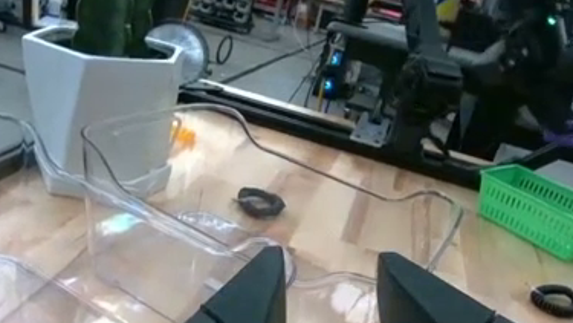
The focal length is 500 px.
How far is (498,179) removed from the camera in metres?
0.63

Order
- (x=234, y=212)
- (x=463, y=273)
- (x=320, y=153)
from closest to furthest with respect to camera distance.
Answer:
(x=234, y=212) < (x=463, y=273) < (x=320, y=153)

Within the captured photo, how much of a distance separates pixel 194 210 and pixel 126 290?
115 millimetres

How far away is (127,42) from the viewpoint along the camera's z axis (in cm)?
45.0

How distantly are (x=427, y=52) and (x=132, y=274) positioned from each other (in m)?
0.48

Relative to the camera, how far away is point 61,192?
1.336ft

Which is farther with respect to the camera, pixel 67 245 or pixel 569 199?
pixel 569 199

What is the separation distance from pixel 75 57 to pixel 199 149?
0.15 meters

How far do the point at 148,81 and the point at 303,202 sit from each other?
0.18 metres

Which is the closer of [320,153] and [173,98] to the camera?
[173,98]

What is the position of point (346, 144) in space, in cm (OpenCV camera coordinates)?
(8.0, -2.2, 66.1)

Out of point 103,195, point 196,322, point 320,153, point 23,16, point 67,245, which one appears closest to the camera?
point 196,322

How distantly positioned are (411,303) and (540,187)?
0.64 metres

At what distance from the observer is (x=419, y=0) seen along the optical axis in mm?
670

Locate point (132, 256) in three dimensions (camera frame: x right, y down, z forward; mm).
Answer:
(-106, 65, 339)

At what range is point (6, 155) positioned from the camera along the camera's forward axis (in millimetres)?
421

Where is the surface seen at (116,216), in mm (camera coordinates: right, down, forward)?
(-128, 42, 375)

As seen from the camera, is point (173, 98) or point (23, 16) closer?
point (173, 98)

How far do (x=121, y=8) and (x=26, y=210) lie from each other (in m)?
0.19

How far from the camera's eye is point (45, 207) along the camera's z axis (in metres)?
0.37

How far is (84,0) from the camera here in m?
0.43

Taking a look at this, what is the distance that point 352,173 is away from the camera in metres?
0.57

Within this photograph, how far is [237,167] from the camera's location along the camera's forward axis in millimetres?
497
